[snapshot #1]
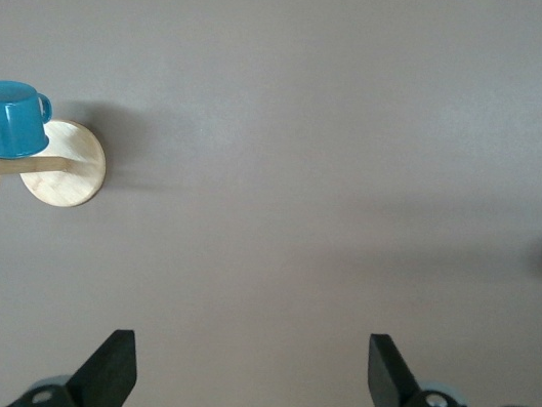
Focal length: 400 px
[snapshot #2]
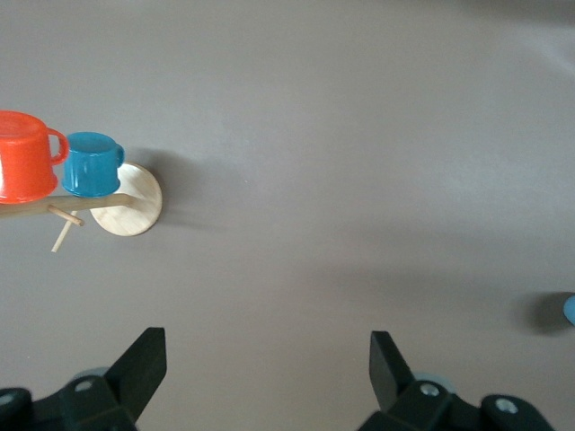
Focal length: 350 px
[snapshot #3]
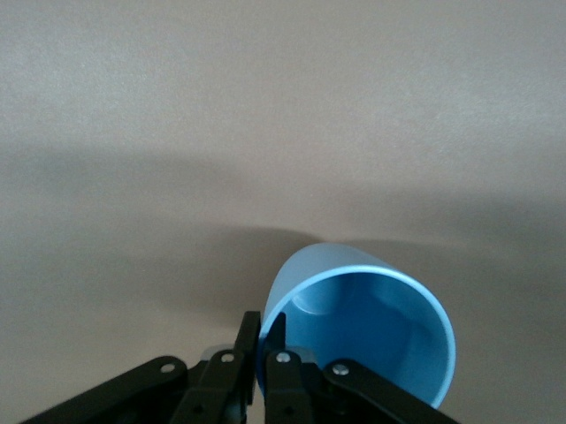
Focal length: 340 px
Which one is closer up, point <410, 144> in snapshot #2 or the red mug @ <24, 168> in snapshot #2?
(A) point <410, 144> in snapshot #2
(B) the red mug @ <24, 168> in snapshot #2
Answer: B
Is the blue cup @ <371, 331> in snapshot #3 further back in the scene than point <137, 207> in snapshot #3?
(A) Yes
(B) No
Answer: B
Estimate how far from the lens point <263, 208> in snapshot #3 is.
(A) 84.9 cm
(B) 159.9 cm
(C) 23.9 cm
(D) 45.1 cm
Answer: C
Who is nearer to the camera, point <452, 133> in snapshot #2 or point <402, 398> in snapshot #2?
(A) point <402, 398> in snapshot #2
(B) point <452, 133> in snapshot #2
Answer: A
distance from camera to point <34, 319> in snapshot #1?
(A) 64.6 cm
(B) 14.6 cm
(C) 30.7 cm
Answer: A
